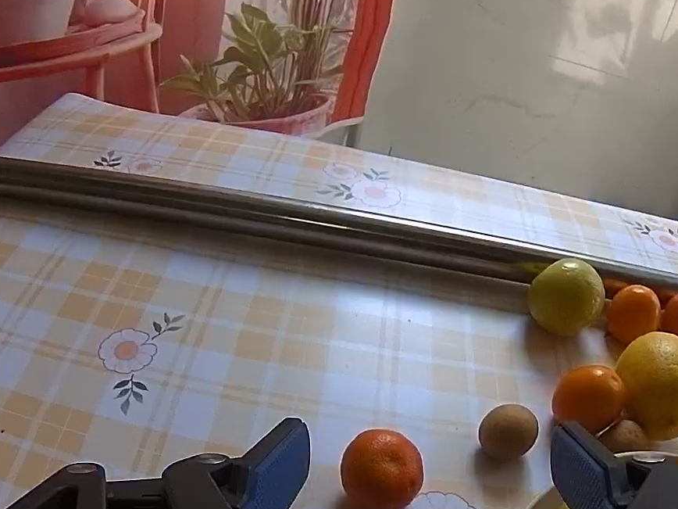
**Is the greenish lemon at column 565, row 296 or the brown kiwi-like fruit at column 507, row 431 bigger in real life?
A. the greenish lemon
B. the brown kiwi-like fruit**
A.

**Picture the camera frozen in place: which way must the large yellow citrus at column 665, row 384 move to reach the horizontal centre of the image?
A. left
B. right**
A.

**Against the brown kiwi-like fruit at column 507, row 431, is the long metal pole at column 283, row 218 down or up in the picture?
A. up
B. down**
A.

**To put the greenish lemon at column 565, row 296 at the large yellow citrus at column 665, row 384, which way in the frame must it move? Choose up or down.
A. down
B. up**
A.

